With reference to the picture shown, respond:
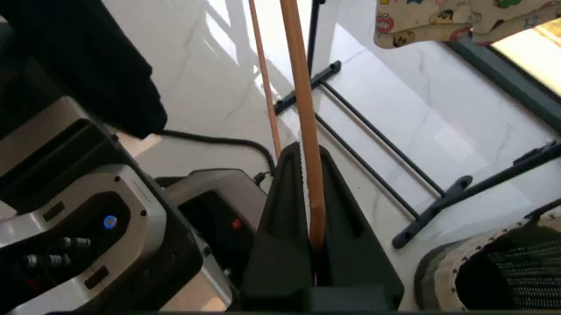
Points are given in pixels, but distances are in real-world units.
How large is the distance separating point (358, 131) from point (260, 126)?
445mm

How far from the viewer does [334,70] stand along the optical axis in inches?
54.68

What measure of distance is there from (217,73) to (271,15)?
46.0 centimetres

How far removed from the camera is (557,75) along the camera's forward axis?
1.30 m

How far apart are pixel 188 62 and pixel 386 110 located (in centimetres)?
97.8

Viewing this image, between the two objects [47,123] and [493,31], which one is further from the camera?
[493,31]

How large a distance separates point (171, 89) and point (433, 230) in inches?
51.41

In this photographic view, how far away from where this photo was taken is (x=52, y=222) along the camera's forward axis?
0.35 meters

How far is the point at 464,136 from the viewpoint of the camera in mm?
1267

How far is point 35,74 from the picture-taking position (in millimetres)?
424

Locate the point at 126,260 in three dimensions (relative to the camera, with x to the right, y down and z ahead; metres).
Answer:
(-0.177, 0.119, 0.325)

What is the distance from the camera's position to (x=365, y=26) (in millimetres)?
1482

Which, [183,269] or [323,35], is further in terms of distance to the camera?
[323,35]

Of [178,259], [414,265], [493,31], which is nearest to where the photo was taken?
[178,259]

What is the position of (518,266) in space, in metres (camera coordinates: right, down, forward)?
(0.872, 0.396, 1.013)

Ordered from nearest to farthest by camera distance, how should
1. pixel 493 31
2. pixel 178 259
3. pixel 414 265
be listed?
pixel 178 259 → pixel 493 31 → pixel 414 265

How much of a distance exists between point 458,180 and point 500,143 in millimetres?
290

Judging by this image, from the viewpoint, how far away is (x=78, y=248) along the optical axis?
34.3 cm

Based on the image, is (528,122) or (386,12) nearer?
(386,12)

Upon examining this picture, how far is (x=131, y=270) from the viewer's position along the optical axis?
0.33 metres

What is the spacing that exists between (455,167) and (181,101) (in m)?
1.26

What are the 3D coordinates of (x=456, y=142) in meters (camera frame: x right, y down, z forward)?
(0.798, -0.071, 1.261)

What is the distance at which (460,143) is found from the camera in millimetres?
1258
